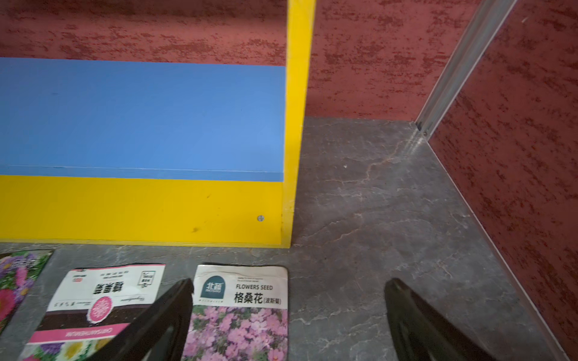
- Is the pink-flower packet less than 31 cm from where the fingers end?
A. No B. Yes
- B. Yes
